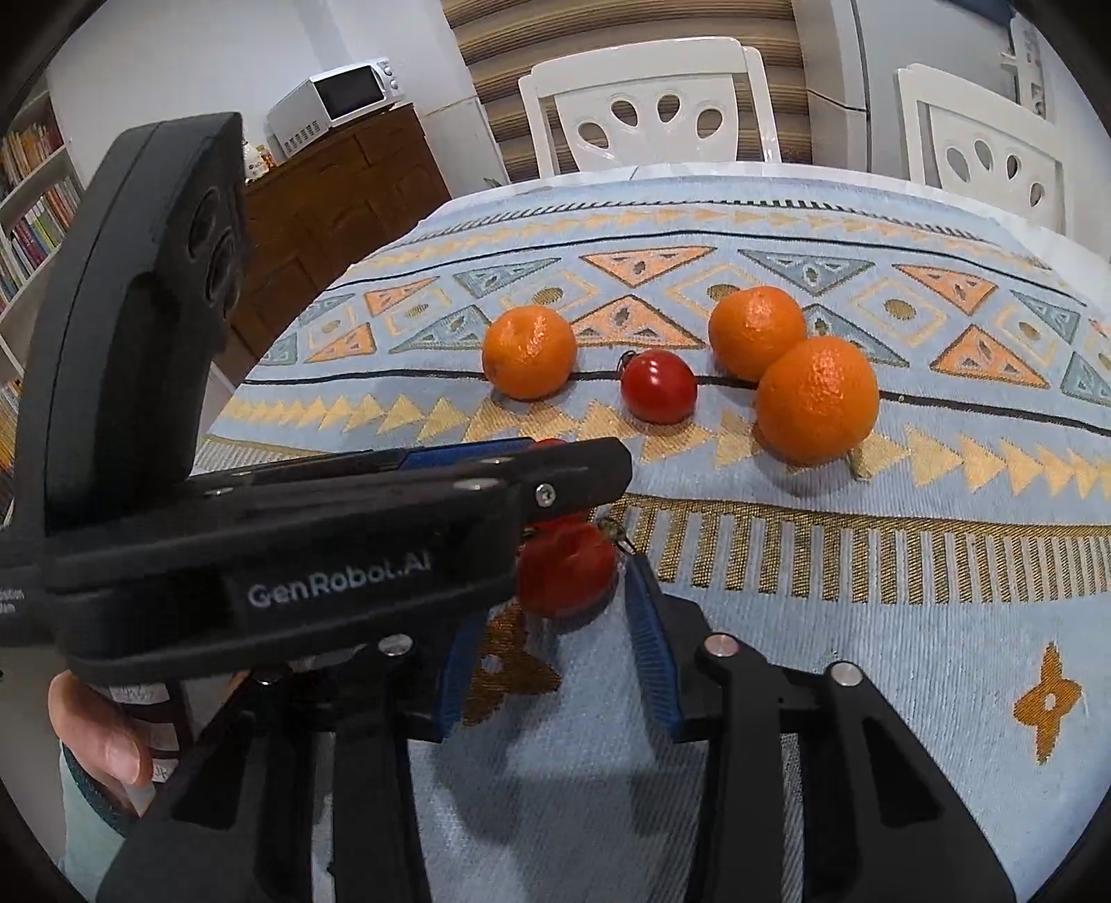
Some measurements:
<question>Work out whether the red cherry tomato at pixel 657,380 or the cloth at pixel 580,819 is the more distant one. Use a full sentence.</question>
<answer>When the red cherry tomato at pixel 657,380 and the cloth at pixel 580,819 are compared by camera distance, the farther is the red cherry tomato.</answer>
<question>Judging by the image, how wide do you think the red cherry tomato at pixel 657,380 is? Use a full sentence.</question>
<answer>To grasp the red cherry tomato at pixel 657,380, the gripper must open about 0.029m.</answer>
